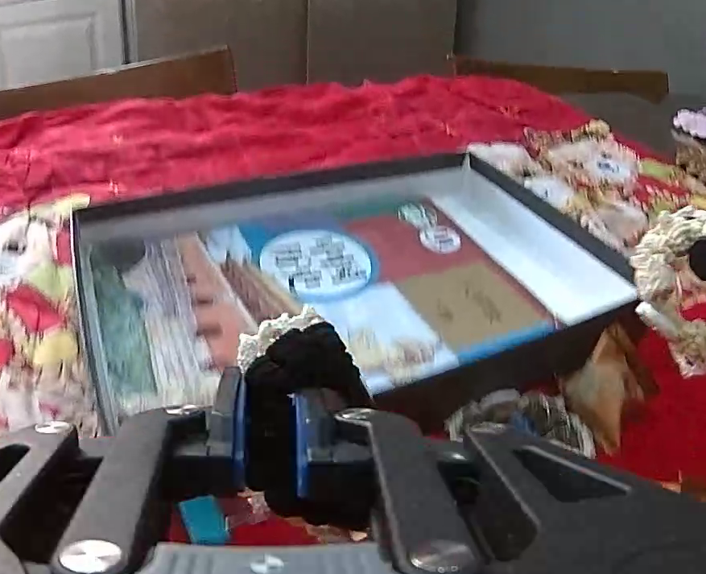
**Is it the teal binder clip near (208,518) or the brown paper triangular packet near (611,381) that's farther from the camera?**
the brown paper triangular packet

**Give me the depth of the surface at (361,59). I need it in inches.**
61.4 in

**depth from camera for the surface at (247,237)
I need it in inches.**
16.0 in

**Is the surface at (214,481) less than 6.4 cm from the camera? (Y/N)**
N

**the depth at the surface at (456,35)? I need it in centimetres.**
171.2 cm

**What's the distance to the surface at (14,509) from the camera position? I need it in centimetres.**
6.4 cm

